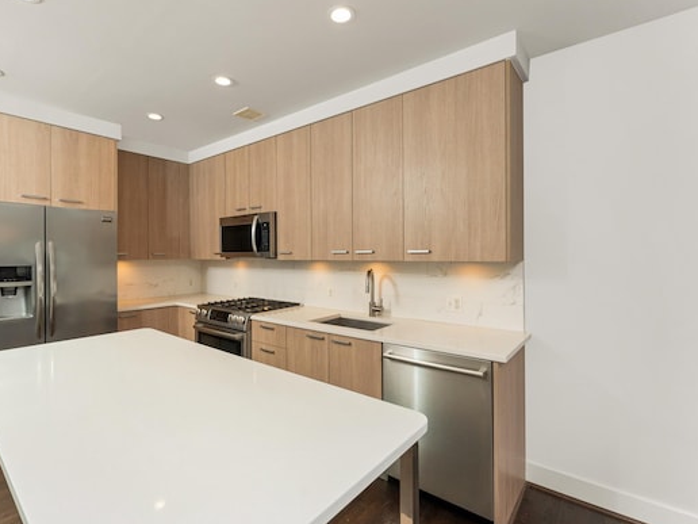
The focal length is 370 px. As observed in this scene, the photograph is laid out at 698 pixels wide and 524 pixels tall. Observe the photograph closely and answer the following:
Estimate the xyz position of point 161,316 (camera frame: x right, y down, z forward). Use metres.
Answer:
(-1.87, 0.54, 3.56)

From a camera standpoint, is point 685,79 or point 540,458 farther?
point 540,458

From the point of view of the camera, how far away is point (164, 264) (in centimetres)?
415

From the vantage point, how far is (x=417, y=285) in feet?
9.09

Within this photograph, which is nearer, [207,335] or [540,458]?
[540,458]

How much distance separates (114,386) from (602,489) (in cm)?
250

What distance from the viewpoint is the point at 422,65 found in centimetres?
228

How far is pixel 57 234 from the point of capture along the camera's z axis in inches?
106

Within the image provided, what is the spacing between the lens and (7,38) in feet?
5.89

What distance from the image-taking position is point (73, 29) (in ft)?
5.74

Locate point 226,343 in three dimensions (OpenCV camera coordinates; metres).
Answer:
(-1.03, 0.67, 3.02)

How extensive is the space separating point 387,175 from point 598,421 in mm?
1835

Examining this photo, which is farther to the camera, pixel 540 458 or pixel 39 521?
pixel 540 458

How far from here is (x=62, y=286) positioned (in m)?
2.72

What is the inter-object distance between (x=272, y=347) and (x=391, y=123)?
5.78 feet

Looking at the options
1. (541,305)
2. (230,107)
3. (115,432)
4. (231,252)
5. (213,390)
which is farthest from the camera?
(231,252)

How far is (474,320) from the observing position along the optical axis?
2.52 m

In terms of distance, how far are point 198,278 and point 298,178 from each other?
231cm

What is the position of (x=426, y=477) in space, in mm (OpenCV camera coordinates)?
(415, 1183, 2108)

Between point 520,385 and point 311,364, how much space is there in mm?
1265

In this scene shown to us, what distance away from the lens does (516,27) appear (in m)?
1.98

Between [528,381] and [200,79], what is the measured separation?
279cm

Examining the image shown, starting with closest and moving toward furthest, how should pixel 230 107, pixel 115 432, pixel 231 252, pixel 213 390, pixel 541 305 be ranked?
pixel 115 432, pixel 213 390, pixel 541 305, pixel 230 107, pixel 231 252
